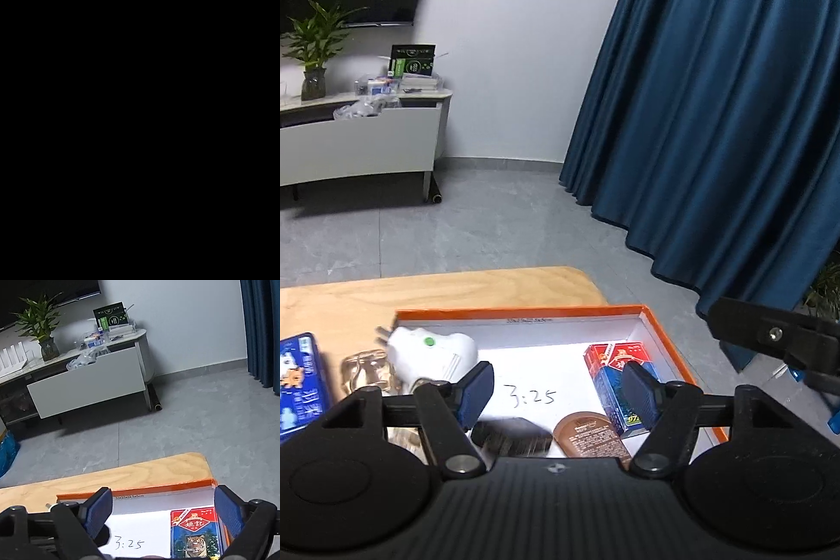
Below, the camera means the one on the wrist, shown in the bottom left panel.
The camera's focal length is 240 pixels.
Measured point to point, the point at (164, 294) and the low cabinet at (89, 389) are 0.79 meters apart.
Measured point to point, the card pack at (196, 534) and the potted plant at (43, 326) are 1.35 meters apart.
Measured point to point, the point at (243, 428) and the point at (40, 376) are 1.11 meters apart.
